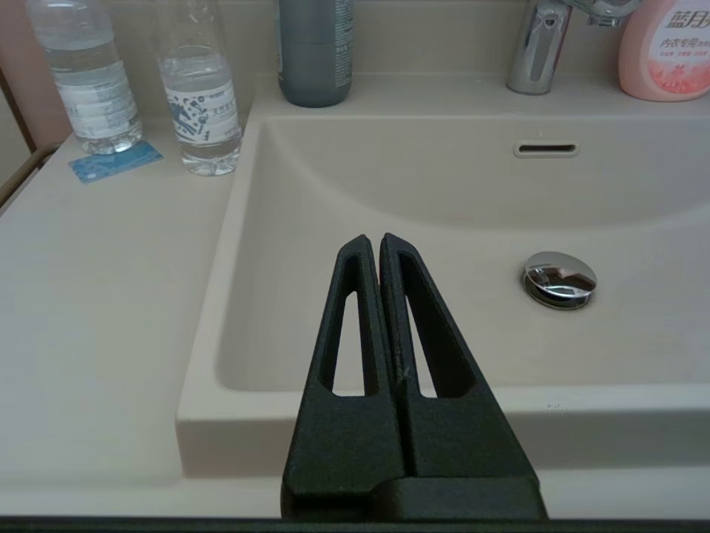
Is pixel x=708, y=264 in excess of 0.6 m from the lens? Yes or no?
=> no
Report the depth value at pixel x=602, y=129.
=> 0.490 m or so.
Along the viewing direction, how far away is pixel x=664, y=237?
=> Somewhere near 0.515 m.
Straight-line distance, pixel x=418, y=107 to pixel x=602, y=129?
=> Straight line: 0.184 m.
